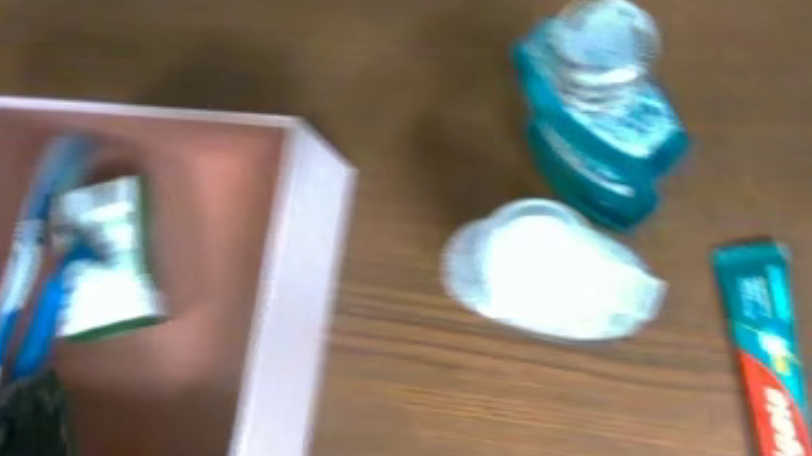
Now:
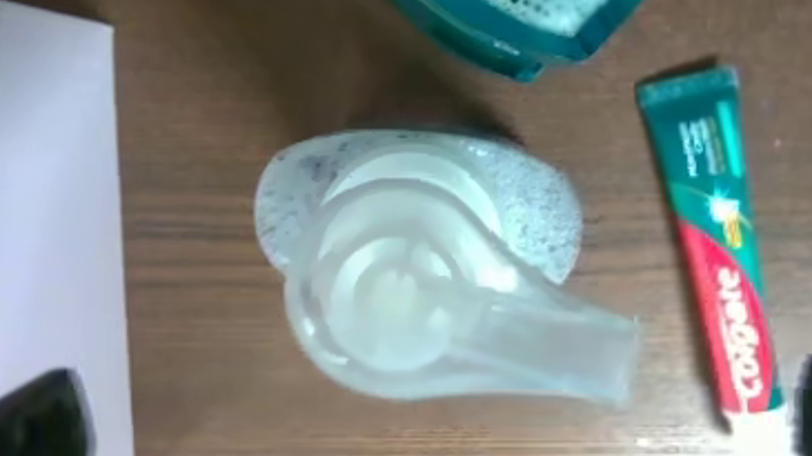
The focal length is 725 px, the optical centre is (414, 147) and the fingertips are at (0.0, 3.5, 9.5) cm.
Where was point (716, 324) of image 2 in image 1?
[766, 435]
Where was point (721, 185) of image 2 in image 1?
[771, 326]
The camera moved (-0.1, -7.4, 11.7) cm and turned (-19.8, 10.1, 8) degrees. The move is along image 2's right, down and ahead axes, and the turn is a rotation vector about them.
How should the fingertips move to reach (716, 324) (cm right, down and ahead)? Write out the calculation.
Same point in image 1: (766, 435)
Lens distortion: small
Without the rotation = (766, 435) rotated by (19.8, -10.1, -8) degrees = (618, 125)
Parallax in y = 125 - 324 = -199 px
Pixels from centre = 125 - 147 = -22 px
Depth = (focal length * move down - pixels from centre * move ahead) / parallax = (725 * (-7.4) - (-22) * 11.7) / (-199) = (-5365 - (-257.4)) / (-199) = -5107.6 / (-199) = 25.7 cm
Right of the camera = (x - centre x) * depth / focal length = (716 - 414) * 25.7 / 725 = 10.7 cm
Down from the camera = (y - centre y) * depth / focal length = (324 - 147) * 25.7 / 725 = 6.3 cm
From the fingertips = (right, down, depth) - fingertips = (10.7, 6.3, 25.7) - (0.0, 3.5, 9.5) = (10.7, 2.8, 16.2) cm
Between the fingers? no
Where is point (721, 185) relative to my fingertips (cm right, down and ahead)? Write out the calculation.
Same point in image 1: (771, 326)
Lens distortion: small
Without the rotation = (771, 326) rotated by (19.8, -10.1, -8) degrees = (622, 30)
Parallax in y = 30 - 185 = -155 px
Pixels from centre = 30 - 147 = -117 px
Depth = (focal length * move down - pixels from centre * move ahead) / parallax = (725 * (-7.4) - (-117) * 11.7) / (-155) = (-5365 - (-1368.9)) / (-155) = -3996.1 / (-155) = 25.8 cm
Right of the camera = (x - centre x) * depth / focal length = (721 - 414) * 25.8 / 725 = 10.9 cm
Down from the camera = (y - centre y) * depth / focal length = (185 - 147) * 25.8 / 725 = 1.4 cm
From the fingertips = (right, down, depth) - fingertips = (10.9, 1.4, 25.8) - (0.0, 3.5, 9.5) = (10.9, -2.1, 16.3) cm
Between the fingers? no
